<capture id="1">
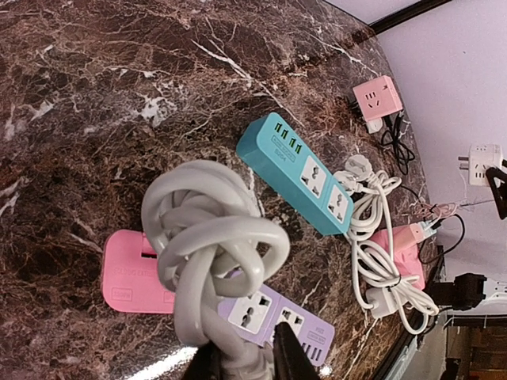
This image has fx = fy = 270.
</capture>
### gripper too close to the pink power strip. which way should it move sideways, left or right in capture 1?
Right

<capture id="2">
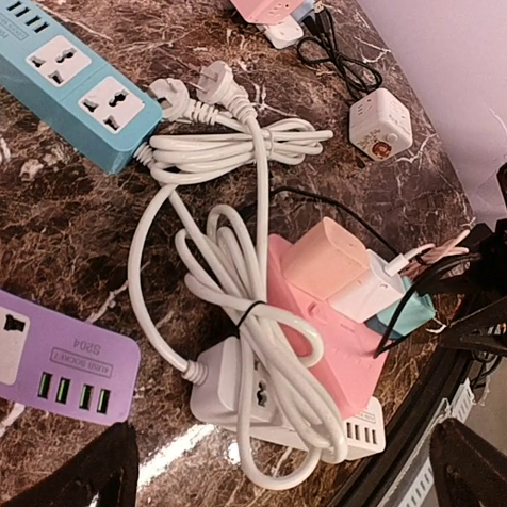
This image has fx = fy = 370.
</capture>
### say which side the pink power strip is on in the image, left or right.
Right

